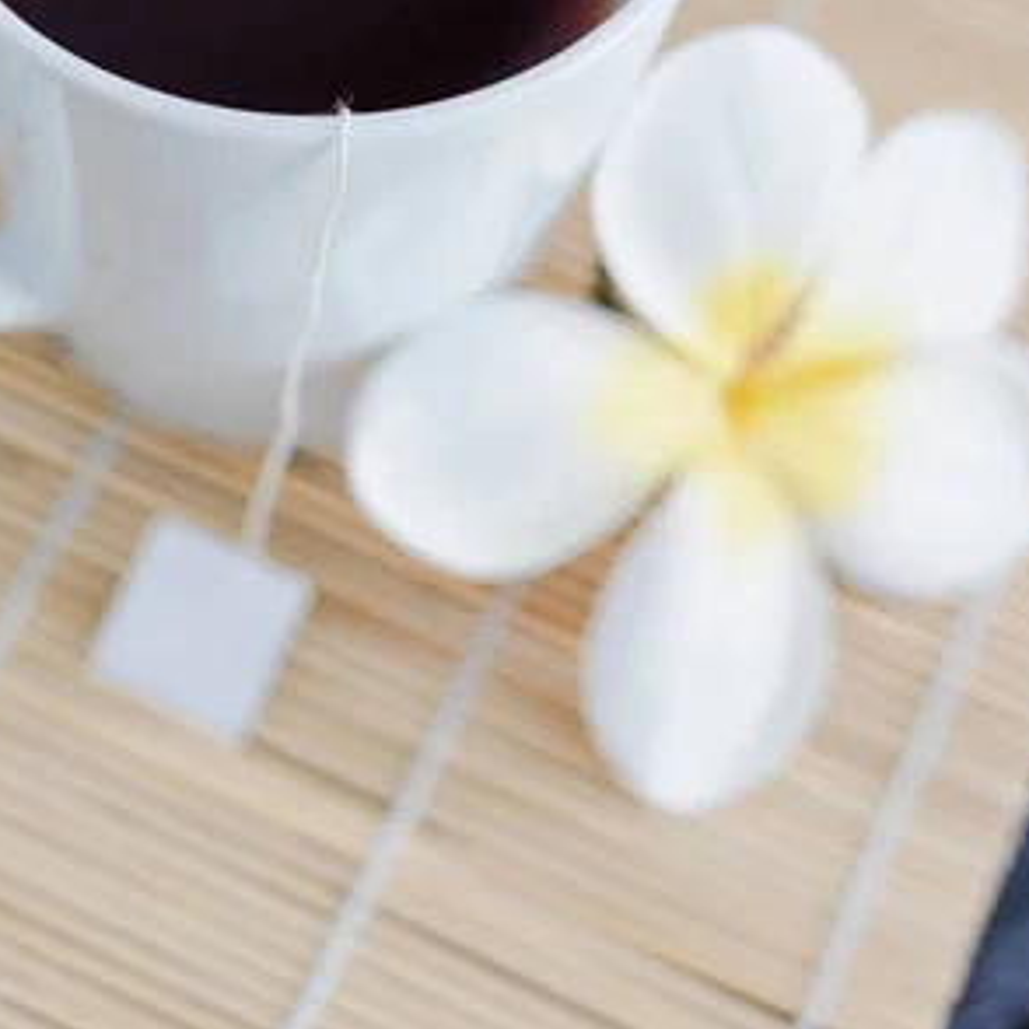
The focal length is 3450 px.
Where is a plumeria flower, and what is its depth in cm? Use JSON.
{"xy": [740, 407], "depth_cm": 35.7}
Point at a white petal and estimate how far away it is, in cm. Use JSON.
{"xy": [519, 435], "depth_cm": 34.7}
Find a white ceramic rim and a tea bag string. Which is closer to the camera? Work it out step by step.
White ceramic rim: at (372, 120), depth ≈ 29.9 cm
Tea bag string: at (299, 355), depth ≈ 34.0 cm
Comparison: 29.9 < 34.0
Answer: white ceramic rim
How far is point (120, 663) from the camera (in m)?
0.348
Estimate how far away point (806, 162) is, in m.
0.358
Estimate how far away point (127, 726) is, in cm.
34.8
